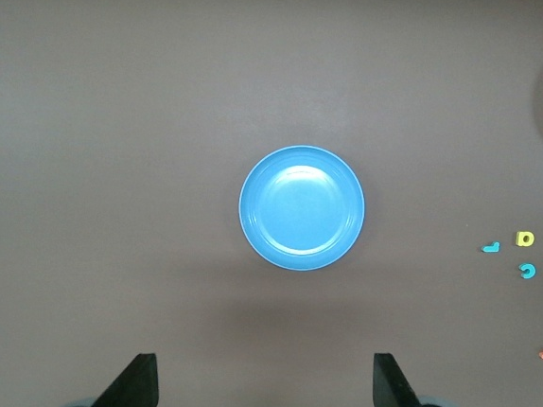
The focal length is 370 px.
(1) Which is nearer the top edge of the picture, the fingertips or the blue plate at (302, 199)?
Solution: the blue plate at (302, 199)
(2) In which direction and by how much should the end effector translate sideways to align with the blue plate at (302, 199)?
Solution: 0.030 metres right
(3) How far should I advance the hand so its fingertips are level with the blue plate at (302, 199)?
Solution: 0.433 metres
